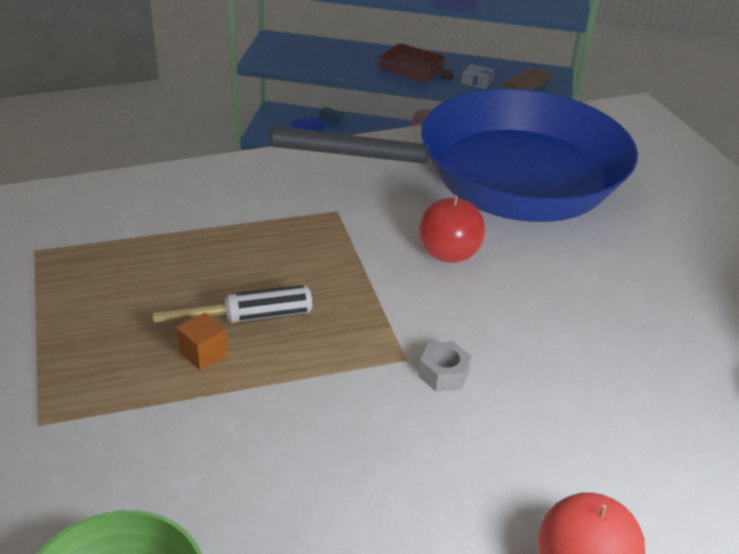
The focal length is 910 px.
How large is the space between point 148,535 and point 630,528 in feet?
1.051

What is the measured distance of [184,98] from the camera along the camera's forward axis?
2579mm

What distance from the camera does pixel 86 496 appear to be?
661 mm

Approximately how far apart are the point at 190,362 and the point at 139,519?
18.4 cm

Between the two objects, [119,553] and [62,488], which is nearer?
[119,553]

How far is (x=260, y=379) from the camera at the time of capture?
2.489 feet

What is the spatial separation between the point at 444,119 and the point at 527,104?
11.3 cm

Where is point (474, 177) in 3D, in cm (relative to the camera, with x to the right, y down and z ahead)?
(11.7, -11.1, 101.4)

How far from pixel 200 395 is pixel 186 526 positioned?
0.415 ft

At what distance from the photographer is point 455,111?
1.074m

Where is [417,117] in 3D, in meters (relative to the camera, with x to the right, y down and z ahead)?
(0.121, -0.404, 2.296)

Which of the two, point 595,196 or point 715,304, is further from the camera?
point 595,196

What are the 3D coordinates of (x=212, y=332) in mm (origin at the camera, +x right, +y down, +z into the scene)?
(-132, 47, 757)

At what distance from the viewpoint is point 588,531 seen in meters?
0.582

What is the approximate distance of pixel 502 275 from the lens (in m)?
0.886

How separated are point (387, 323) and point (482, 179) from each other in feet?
0.878

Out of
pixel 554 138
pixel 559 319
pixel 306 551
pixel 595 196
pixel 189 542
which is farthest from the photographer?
pixel 554 138

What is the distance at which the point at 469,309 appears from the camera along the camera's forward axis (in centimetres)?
84.3

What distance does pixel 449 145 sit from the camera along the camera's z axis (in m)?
1.065

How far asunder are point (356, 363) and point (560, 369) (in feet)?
0.582

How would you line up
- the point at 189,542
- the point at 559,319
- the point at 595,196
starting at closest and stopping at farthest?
the point at 189,542 → the point at 559,319 → the point at 595,196

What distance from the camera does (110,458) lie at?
27.11 inches

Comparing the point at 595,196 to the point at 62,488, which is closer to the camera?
the point at 62,488
